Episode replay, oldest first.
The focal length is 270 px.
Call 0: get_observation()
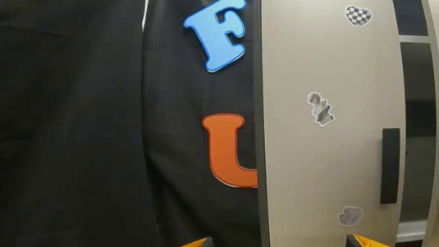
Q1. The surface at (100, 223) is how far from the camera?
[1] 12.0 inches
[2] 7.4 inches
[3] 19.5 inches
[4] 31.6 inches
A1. [4]

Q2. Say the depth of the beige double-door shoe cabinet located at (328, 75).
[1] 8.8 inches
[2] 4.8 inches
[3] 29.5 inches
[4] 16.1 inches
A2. [4]

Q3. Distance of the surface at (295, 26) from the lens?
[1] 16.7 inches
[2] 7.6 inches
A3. [1]

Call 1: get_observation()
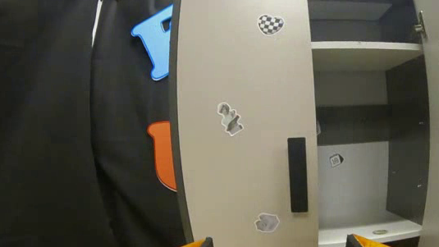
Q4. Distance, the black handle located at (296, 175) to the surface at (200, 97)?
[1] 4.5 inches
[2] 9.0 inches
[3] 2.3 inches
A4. [2]

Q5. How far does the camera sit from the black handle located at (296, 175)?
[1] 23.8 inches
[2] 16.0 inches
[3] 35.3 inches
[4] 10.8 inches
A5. [2]

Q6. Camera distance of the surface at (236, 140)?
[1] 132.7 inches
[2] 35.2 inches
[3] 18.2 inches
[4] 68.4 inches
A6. [3]

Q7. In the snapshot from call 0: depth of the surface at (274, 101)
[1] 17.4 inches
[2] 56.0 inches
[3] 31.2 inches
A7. [1]

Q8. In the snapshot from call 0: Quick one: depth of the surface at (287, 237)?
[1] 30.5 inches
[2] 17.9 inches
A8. [2]

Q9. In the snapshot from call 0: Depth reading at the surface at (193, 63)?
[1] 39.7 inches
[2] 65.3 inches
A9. [1]

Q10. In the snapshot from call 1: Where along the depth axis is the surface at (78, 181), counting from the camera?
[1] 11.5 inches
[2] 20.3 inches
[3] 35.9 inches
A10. [3]

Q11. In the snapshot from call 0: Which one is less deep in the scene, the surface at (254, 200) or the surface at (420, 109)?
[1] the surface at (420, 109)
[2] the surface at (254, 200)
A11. [1]

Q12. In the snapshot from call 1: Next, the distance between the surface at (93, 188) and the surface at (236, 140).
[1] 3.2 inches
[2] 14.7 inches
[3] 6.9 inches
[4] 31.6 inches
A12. [4]

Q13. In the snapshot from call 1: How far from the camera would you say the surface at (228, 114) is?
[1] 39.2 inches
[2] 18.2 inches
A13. [2]

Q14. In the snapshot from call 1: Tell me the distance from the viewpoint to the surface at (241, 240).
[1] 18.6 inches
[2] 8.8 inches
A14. [1]

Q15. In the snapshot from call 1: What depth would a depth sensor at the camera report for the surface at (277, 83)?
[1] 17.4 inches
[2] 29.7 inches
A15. [1]

